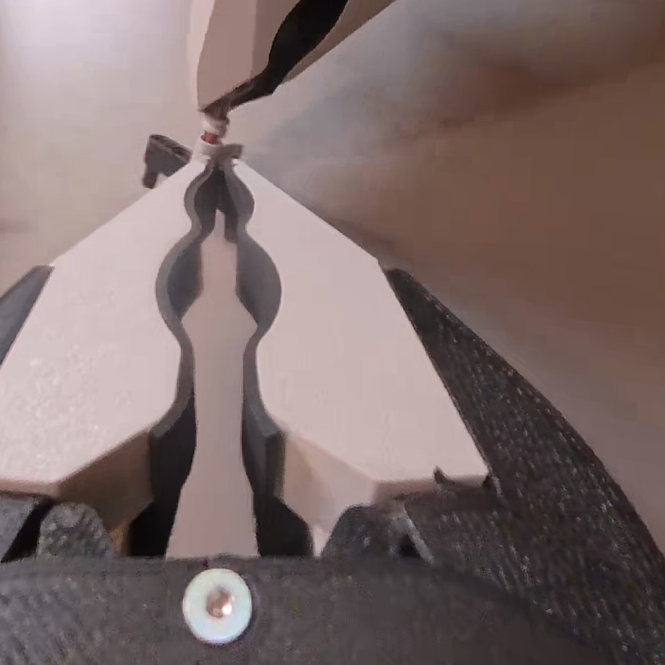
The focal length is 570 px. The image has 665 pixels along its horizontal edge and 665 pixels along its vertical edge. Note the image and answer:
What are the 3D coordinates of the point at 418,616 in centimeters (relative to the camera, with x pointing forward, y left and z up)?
(5.8, -0.6, -2.4)

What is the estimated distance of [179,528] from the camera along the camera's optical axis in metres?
0.18

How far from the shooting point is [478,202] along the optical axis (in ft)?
0.55

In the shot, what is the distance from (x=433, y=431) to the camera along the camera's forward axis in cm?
7.7

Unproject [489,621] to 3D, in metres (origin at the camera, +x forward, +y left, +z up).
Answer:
(0.059, -0.012, -0.024)

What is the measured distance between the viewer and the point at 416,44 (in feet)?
0.54

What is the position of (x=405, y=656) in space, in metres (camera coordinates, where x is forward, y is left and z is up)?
(0.056, -0.005, -0.026)

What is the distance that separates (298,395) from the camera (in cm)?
7.8

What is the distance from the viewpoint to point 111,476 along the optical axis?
2.65 inches

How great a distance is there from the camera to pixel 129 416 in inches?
2.79

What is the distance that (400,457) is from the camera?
7.4 centimetres

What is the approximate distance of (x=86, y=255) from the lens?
91 mm
